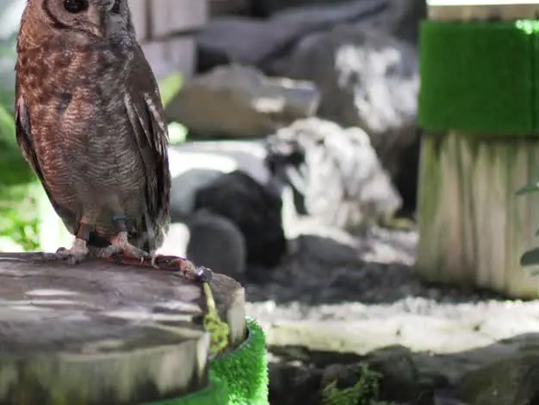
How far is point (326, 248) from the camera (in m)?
4.820
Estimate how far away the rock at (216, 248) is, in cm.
437.9
